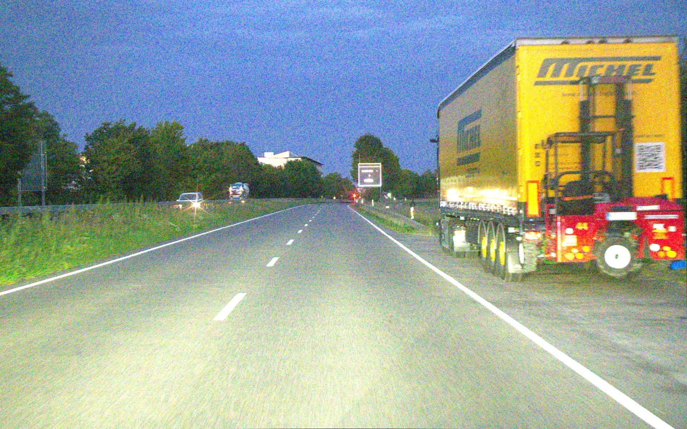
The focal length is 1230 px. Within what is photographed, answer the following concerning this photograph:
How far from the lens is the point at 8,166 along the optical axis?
7480 centimetres

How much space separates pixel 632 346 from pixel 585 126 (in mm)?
7229

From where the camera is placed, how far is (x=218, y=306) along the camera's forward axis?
16.5 metres

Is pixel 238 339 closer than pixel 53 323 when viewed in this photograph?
Yes

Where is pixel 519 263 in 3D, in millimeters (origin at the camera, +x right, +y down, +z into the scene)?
(3097, 926, 21380)

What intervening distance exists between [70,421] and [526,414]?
3.11 m

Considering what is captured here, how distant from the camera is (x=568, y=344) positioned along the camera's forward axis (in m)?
12.7

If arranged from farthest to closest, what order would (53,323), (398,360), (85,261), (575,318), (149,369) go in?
(85,261) → (575,318) → (53,323) → (398,360) → (149,369)

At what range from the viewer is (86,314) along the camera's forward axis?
15.2 m

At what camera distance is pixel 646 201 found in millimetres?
18246

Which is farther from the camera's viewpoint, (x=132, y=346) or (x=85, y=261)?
(x=85, y=261)

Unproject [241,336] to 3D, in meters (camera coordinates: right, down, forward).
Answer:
(-1.06, 1.33, 13.04)

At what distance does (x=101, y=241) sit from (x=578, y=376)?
20.1 metres

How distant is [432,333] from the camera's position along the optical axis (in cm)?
1356

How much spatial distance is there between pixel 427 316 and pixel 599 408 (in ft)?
21.8

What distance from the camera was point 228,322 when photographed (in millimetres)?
14327

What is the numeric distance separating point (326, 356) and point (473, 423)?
3.34 meters

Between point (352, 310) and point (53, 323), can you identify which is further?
point (352, 310)

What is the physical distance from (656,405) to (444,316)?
6474 millimetres

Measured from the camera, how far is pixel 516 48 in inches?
796

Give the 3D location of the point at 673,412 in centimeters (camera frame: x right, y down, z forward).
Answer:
(236, 143, 872)

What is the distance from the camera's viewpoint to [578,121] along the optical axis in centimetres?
1921

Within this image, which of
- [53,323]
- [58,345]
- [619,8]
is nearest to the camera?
[58,345]
